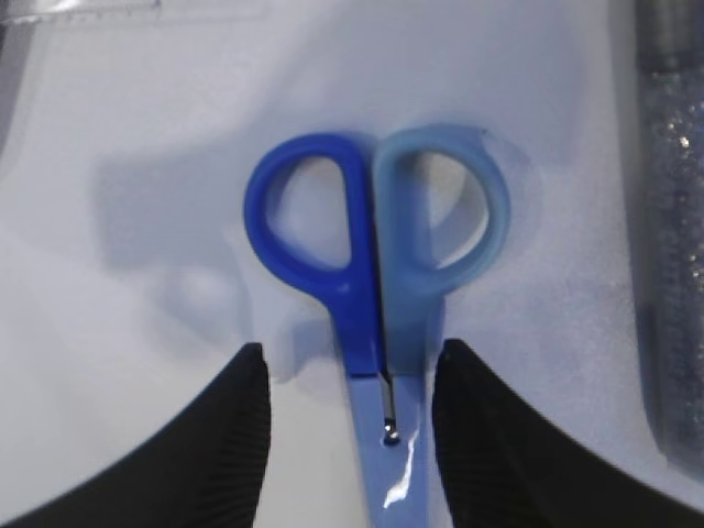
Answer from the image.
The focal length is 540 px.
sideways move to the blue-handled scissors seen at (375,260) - right by 0.6cm
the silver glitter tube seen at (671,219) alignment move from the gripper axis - right by 6.0cm and up by 3.6cm
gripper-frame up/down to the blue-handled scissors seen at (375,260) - up by 2.3cm
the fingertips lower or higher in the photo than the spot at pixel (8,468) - higher
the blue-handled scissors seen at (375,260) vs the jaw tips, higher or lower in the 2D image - higher
